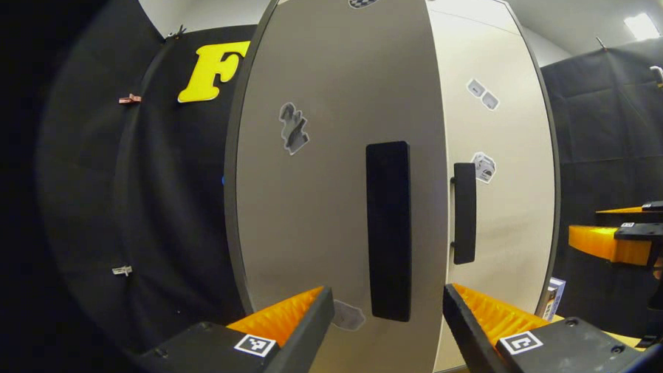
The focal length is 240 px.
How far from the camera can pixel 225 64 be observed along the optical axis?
651 mm

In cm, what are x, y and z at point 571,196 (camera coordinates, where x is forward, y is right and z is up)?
(73.9, 120.4, -7.4)

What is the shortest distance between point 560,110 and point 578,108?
4.98 inches

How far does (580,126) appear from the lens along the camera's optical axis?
694 mm

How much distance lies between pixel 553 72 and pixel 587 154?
672 millimetres

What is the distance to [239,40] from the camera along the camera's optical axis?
0.666 meters

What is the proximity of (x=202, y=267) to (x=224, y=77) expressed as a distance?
673 mm

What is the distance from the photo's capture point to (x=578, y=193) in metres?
0.701

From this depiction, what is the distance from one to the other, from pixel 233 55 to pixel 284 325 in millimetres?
869

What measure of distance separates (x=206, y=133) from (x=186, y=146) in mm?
85

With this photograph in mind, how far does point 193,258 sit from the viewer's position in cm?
62.4

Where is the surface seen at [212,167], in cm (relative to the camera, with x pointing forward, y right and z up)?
(64.2, -36.1, 6.0)

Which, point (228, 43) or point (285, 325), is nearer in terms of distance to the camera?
point (285, 325)

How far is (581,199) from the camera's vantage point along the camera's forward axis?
0.680 metres

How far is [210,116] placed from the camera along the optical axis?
0.649m

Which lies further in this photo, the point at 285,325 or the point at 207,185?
the point at 207,185

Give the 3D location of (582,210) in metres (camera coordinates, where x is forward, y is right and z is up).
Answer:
(0.665, 1.220, -0.163)

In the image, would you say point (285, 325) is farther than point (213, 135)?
No

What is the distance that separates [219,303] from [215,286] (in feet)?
0.229

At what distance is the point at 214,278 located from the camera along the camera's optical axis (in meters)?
0.625

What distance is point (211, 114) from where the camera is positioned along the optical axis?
64.9 centimetres
